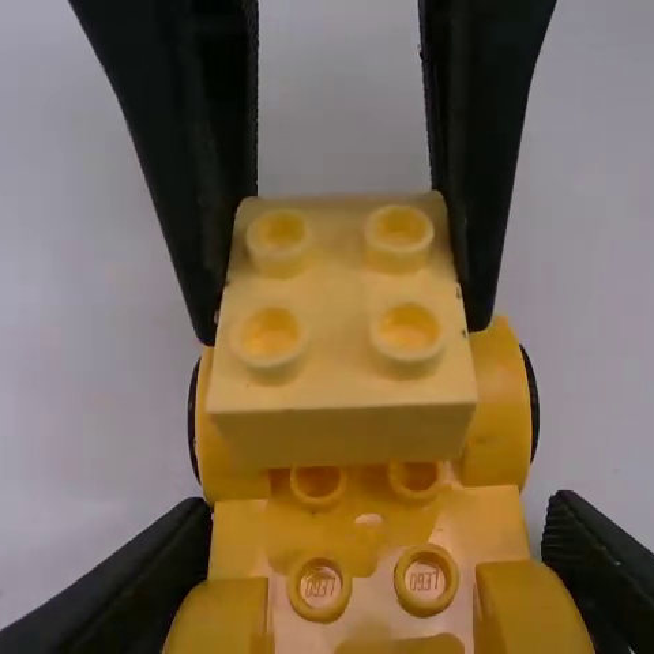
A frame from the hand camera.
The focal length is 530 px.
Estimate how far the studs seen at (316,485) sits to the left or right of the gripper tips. left: 1.0 cm
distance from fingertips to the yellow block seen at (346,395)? about 4.2 cm
